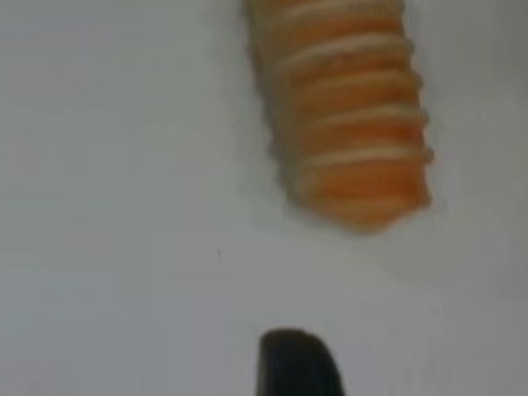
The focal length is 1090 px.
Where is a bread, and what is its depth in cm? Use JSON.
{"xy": [338, 80], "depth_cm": 43.8}
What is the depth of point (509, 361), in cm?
45.0
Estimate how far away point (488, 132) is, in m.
0.476
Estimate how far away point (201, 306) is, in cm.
45.6
